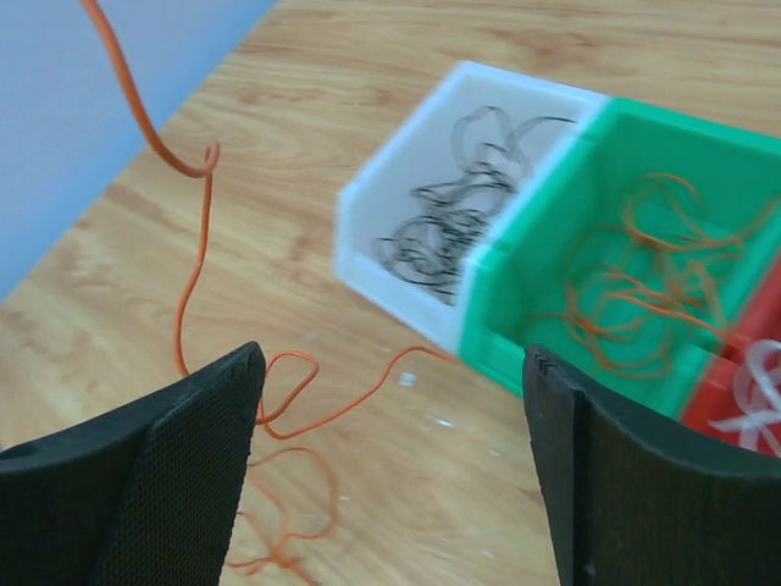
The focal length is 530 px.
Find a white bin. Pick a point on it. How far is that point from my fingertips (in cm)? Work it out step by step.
Where the fingertips would meet: at (393, 359), depth ≈ 14.9 cm
White bin: at (414, 161), depth ≈ 38.0 cm
Forward = object depth − fingertip depth = 38.0 − 14.9 = 23.1 cm
Right of the fingertips ≈ 0.6 cm
Down from the fingertips ≈ -11.2 cm
Straight-line distance = √(forward² + right² + down²) = √(23.1² + 0.6² + (-11.2)²) = 25.7 cm
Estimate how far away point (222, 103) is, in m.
0.63
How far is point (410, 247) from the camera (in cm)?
39.4
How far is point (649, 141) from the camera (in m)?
0.32
